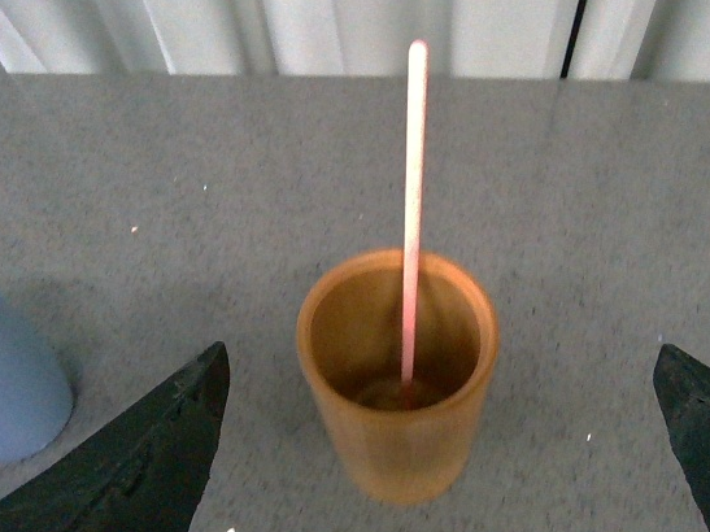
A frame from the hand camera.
**Question:** The blue cup at x=21, y=387 right of the gripper? True or false?
**Answer:** false

**Question:** Report the distance the blue cup at x=21, y=387 lies ahead of the fingertips along the gripper's heading. Tell me briefly.
**Answer:** 4.7 in forward.

**Question:** Vertically, in the gripper's view, how far is the blue cup at x=21, y=387 from the jaws' center line? Tell me briefly.
**Answer:** Target offset 5.3 in down.

